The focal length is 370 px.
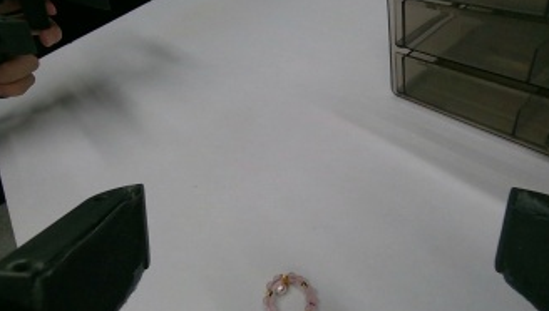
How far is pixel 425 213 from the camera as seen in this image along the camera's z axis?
18.3cm

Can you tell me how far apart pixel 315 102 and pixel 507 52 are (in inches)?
5.11

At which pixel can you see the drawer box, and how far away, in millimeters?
[533,50], 163 millimeters

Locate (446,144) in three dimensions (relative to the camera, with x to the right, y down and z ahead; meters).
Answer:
(0.101, -0.006, 0.210)

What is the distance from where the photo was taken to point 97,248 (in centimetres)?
6.7

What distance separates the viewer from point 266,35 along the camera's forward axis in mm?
372

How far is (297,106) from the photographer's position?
10.91 inches

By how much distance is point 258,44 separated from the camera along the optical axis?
0.364 metres

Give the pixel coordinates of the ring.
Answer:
(290, 303)

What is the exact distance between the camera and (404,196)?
194 millimetres

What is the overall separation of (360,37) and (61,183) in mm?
278

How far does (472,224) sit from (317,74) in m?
0.173

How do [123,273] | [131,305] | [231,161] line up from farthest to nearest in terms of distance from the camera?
[231,161]
[131,305]
[123,273]

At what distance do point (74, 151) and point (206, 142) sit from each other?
13.3 cm

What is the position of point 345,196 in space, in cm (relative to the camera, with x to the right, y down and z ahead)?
(4.1, 2.3, 20.5)

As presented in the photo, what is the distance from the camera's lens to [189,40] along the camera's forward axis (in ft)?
1.375

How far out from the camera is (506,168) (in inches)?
7.37

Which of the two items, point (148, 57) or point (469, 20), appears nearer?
point (469, 20)

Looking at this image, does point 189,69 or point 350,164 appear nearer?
point 350,164
